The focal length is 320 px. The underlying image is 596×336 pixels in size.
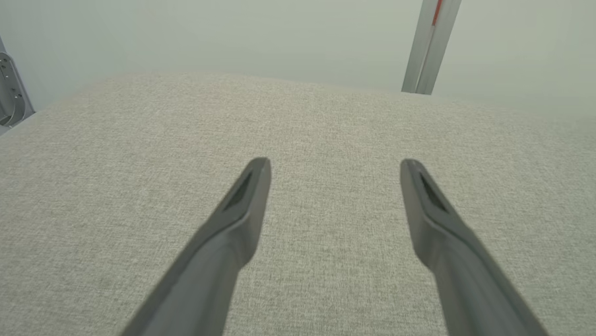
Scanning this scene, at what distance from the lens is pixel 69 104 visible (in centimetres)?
38.3

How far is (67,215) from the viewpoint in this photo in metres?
0.239

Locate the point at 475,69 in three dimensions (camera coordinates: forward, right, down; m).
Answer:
(0.694, 0.409, -0.227)

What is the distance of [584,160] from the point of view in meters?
0.311

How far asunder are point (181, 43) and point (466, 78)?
0.667m

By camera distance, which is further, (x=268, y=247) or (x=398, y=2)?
(x=398, y=2)

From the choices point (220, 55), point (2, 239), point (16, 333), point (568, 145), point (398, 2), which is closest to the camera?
point (16, 333)

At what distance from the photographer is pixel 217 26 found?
710mm

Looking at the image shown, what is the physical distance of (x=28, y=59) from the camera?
2.673 feet

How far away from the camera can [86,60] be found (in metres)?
0.799

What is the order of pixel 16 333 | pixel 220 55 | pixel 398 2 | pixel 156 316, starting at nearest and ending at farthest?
pixel 156 316, pixel 16 333, pixel 398 2, pixel 220 55

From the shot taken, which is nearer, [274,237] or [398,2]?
[274,237]

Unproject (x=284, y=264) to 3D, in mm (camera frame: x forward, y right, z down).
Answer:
(210, -8, 62)

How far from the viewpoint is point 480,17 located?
24.69 inches

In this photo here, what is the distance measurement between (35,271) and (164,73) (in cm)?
32.5

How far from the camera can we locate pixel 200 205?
246mm

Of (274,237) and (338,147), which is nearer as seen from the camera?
(274,237)

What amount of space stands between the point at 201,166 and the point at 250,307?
134 millimetres

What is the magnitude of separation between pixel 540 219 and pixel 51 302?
33.9cm

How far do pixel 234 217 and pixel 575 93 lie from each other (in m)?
0.932

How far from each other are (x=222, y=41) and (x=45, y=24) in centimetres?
41.9

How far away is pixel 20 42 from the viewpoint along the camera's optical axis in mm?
790

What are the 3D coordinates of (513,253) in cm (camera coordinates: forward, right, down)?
(21.7, 15.4, 6.1)
